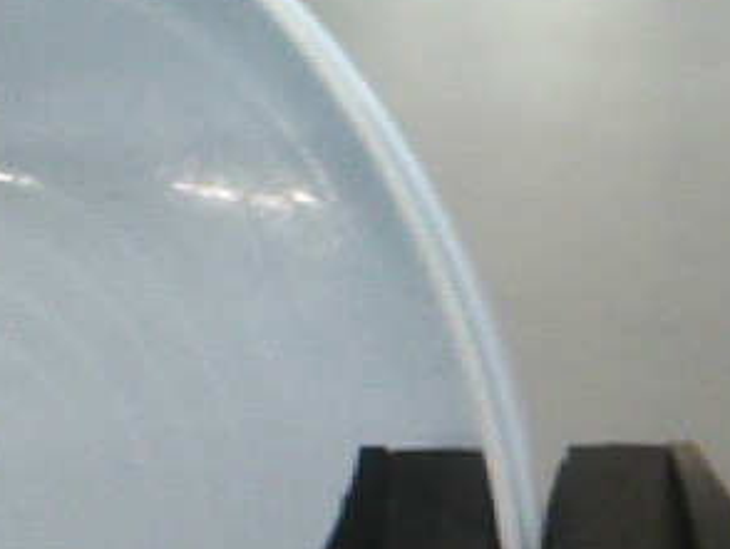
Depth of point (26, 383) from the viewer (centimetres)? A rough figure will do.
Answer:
16 centimeters.
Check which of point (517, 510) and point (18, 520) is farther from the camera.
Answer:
Point (18, 520).
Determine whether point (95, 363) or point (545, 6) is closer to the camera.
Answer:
Point (95, 363).
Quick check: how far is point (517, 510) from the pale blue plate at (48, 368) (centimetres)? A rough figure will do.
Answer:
8 centimeters.
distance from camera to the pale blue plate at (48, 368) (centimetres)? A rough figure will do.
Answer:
16 centimeters.
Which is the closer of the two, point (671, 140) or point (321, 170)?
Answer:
Point (321, 170).
